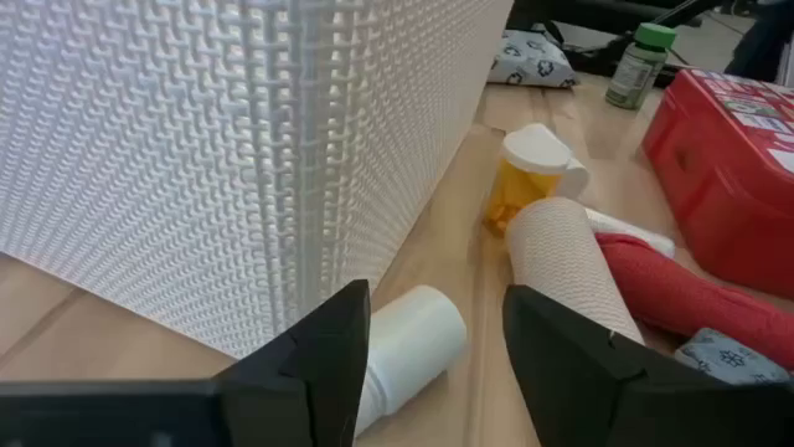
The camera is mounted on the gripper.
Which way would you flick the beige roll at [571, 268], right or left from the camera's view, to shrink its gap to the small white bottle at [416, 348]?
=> Left
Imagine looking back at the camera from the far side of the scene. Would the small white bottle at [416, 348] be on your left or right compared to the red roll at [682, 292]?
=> Right
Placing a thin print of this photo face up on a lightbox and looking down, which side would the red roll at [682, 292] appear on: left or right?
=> Right
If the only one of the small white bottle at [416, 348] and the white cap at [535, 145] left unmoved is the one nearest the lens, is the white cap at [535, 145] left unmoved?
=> No
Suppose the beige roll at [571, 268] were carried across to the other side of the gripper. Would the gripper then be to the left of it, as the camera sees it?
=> No
